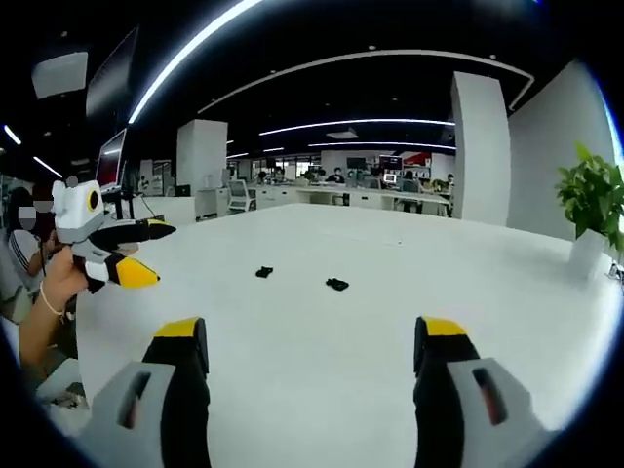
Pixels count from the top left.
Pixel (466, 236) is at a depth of 0.58 m.
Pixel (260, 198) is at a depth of 3.25 m.
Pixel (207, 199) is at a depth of 4.17 m.
